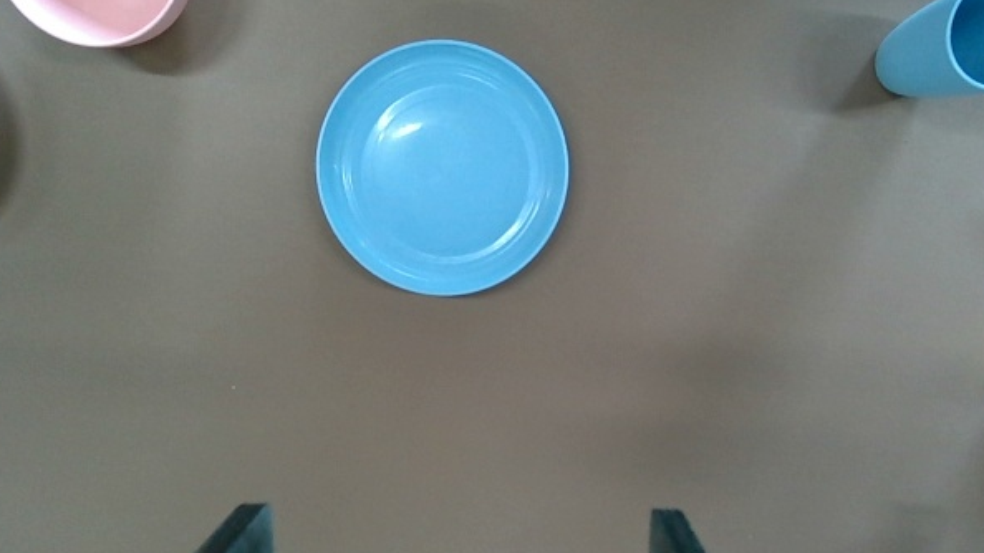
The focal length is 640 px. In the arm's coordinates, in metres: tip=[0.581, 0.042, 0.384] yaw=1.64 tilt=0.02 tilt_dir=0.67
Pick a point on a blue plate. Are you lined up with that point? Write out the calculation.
Blue plate: at (441, 146)
Going straight down, the gripper lands at: (488, 303)
Gap right in the image ≈ -0.036 m
Gap up in the image ≈ 0.130 m
Image right, in the arm's axes = (cos(yaw), sin(yaw)) = (cos(1.64), sin(1.64)) = (-0.069, 0.998)
Image up, in the arm's axes = (-sin(yaw), cos(yaw)) = (-0.998, -0.069)
Move = gap right × image right + gap up × image up = -0.036 × (-0.069, 0.998) + 0.130 × (-0.998, -0.069) = (-0.127, -0.045) m
New position = tip + move = (0.581, 0.042) + (-0.127, -0.045) = (0.454, -0.003) m
Distance to move = √((-0.127)² + (-0.045)²) = 0.135 m
Lined up (within 0.02 m)? 0.135 ≥ 0.02, so no
